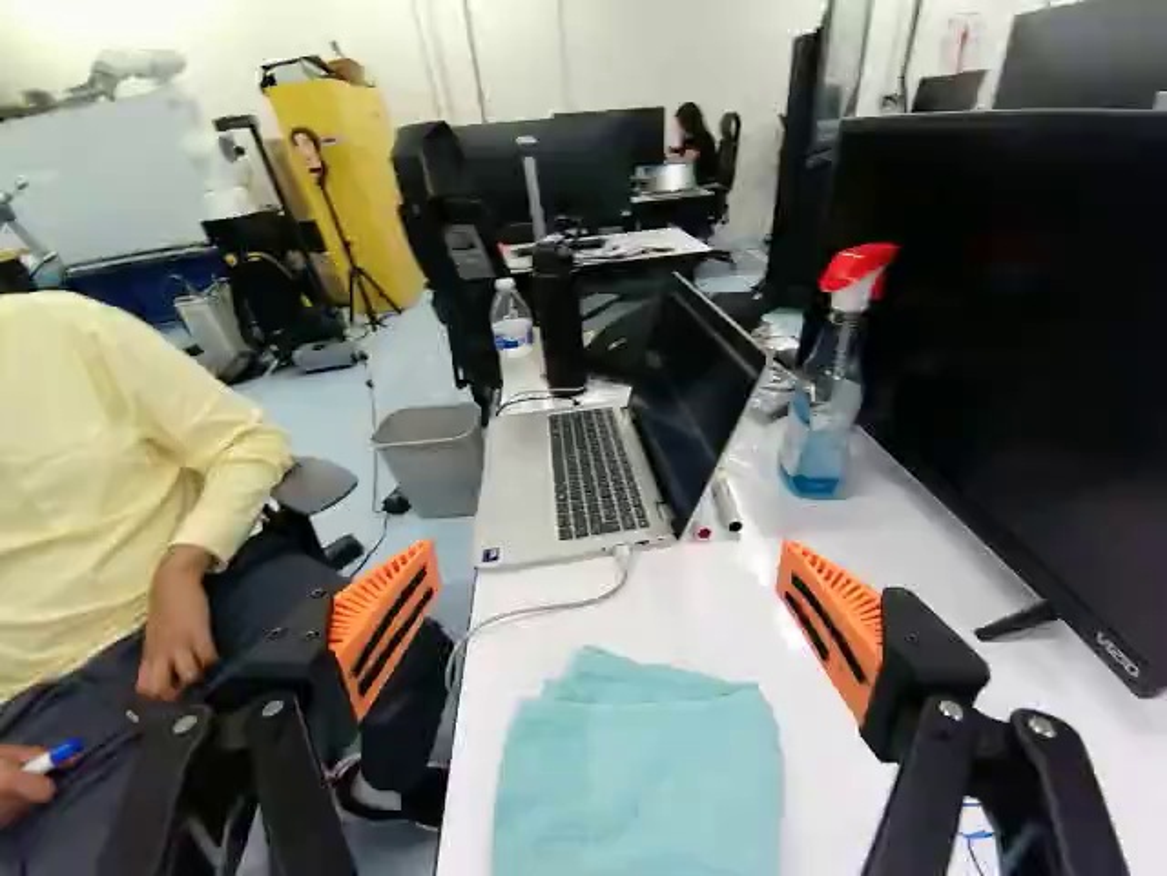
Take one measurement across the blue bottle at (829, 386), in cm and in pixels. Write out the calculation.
Actual size ≈ 27.3 cm
Edges: (805, 497), (861, 246)
Size in pixels = √((861 - 805)² + (497 - 246)²) = 257 px
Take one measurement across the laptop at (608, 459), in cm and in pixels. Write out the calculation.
Actual size ≈ 35.4 cm
Edges: (483, 566), (750, 340)
Size in pixels = √((750 - 483)² + (566 - 340)²) = 350 px
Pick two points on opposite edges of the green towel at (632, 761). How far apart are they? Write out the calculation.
Actual size ≈ 18.9 cm
Edges: (504, 761), (777, 761)
Size in pixels = 777 - 504 = 273 px
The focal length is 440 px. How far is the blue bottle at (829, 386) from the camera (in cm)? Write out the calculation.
Depth = focal length · actual size / size in pixels = 440 · 27.3 / 257 = 46.7 cm
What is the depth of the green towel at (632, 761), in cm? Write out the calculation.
Depth = focal length · actual size / size in pixels = 440 · 18.9 / 273 = 30.5 cm
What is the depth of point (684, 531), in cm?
47.4
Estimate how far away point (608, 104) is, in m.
3.93
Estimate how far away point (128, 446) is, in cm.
59.0
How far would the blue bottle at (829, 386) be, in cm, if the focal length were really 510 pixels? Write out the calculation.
Depth = focal length · actual size / size in pixels = 510 · 27.3 / 257 = 54.2 cm
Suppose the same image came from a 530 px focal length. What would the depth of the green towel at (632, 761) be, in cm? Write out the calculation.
Depth = focal length · actual size / size in pixels = 530 · 18.9 / 273 = 36.7 cm
